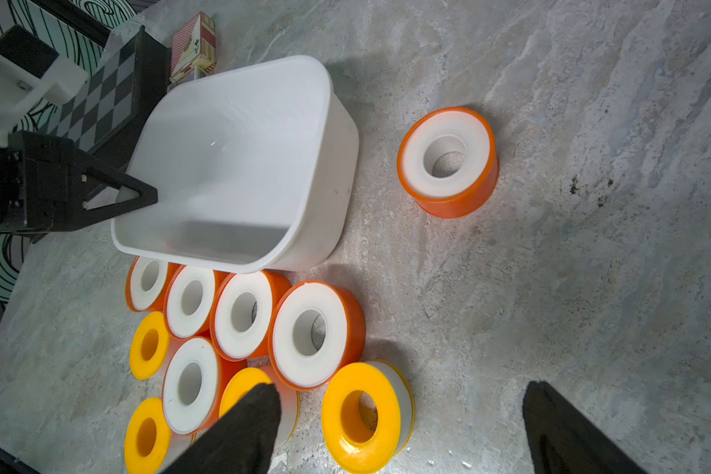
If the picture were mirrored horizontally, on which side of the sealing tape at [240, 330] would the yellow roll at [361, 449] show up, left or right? left
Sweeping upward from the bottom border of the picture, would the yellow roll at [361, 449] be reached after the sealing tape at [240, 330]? no
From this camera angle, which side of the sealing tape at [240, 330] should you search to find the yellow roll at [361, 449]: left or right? right
